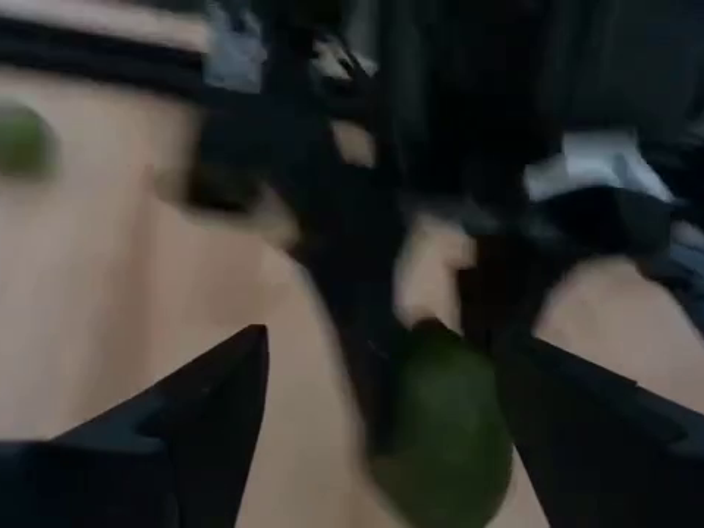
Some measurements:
To face the green fruit seen at (x=8, y=131) head-on, the hand should translate 0.24 meters to the left and 0.03 meters up.
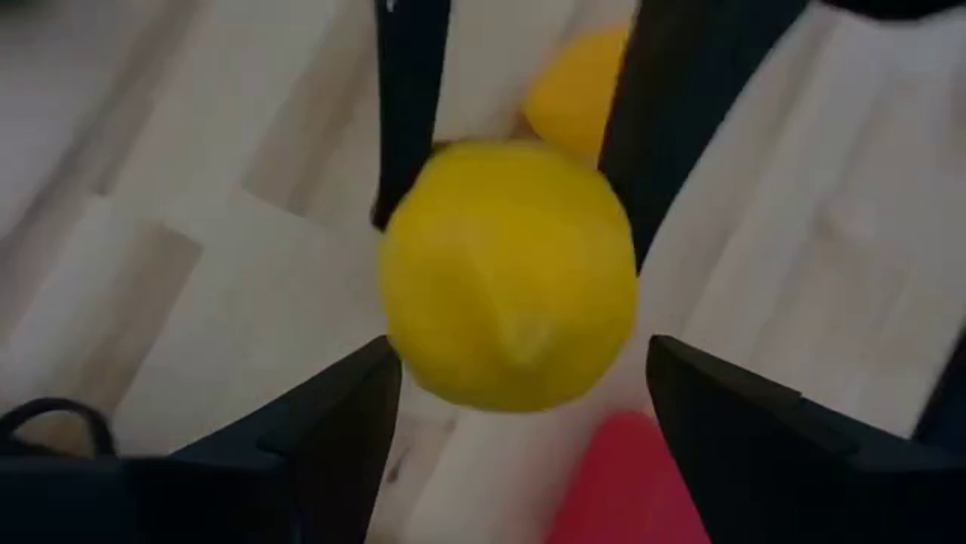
To face the yellow fruit seen at (x=507, y=278) head-on, the hand should translate 0.01 meters to the left and 0.03 meters up.
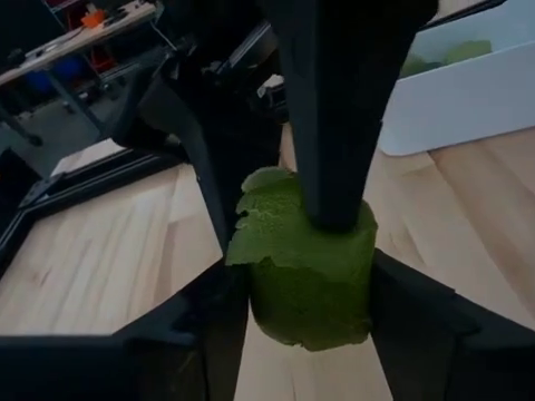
To face the green fruit seen at (x=310, y=263) head-on, the hand should translate 0.00 meters to the left and 0.01 meters up.
